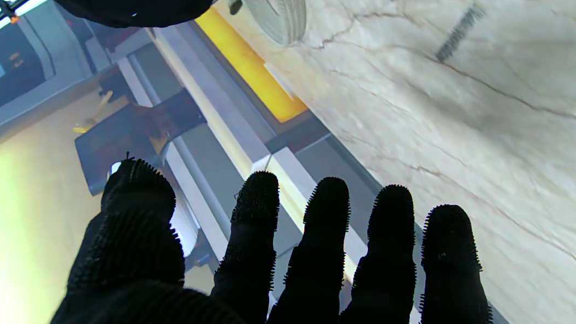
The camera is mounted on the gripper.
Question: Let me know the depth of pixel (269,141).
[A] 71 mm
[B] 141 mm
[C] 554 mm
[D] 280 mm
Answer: [C]

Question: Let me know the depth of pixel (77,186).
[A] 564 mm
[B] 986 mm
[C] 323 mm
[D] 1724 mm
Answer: [A]

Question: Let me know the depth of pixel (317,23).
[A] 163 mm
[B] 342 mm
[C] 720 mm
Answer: [B]

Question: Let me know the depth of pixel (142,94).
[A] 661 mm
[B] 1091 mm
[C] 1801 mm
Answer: [A]

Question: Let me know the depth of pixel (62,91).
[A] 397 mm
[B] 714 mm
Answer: [B]

